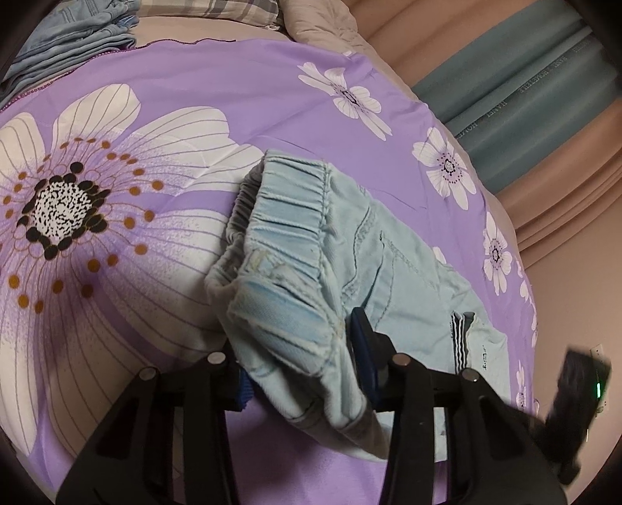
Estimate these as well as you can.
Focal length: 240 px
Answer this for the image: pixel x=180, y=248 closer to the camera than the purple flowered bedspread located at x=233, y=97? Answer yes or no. Yes
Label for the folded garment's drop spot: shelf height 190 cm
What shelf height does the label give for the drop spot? 190 cm
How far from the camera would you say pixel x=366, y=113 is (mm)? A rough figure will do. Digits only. 428
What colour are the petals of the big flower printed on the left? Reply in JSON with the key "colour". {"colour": "white"}
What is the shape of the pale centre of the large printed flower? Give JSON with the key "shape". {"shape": "round"}
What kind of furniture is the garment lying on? a bed
